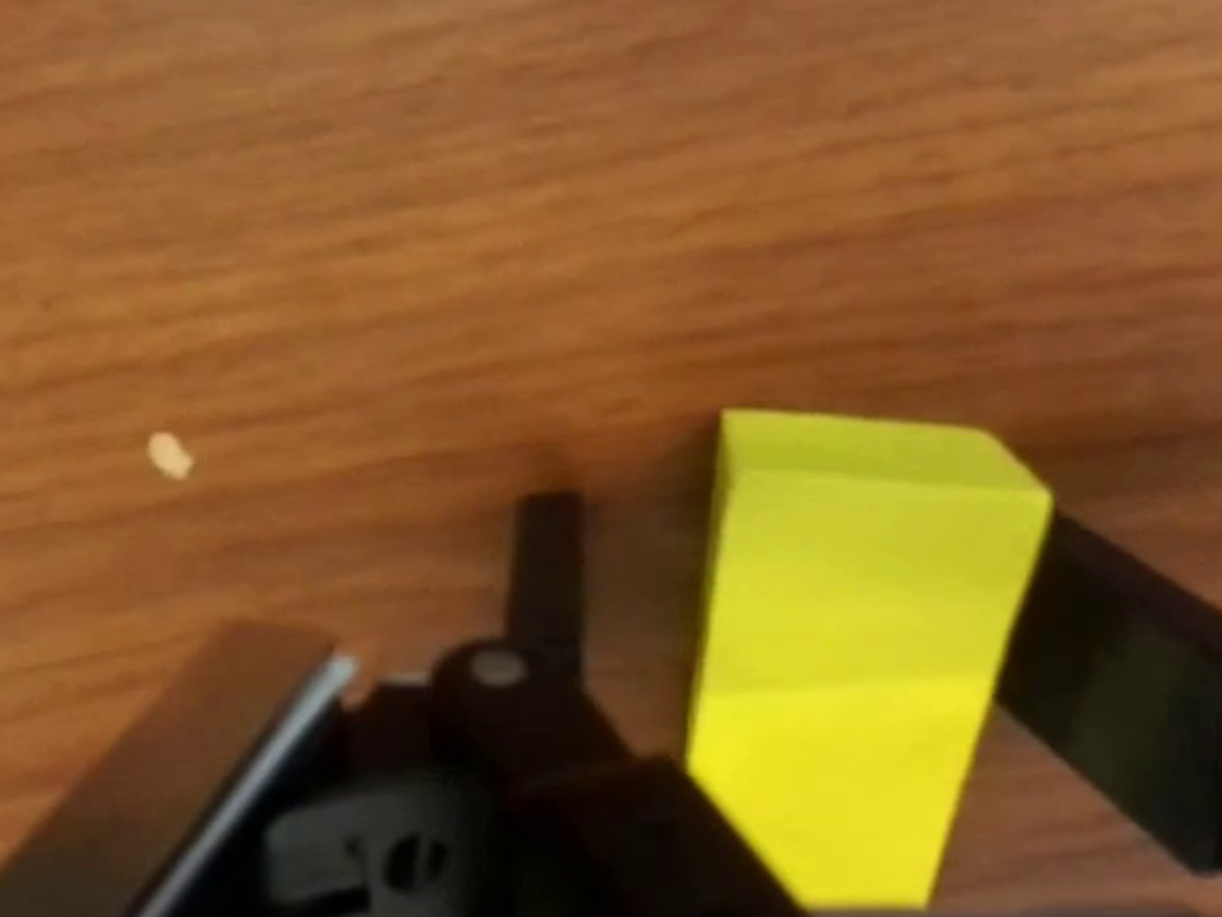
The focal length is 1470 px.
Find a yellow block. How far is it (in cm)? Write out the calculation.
Position in the image: (883, 514)
Endpoints: (703, 649), (994, 677)
Apparent span = sqrt((994 - 703)^2 + (677 - 649)^2) = 292 px
Real span: about 3.0 cm
Depth = focal length * real span / apparent span = 1470 * 3.0 / 292 = 15.1 cm
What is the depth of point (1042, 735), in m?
0.157
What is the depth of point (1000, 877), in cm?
17.5
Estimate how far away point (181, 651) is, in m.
0.180
